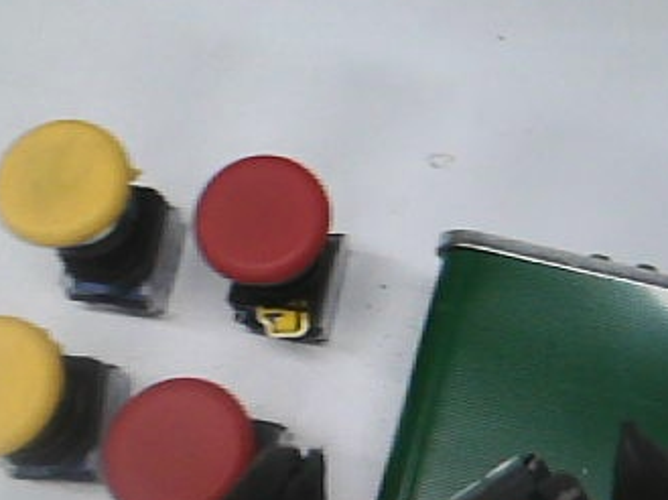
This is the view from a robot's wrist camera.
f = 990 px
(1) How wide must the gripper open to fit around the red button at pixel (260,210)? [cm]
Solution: Approximately 3.7 centimeters.
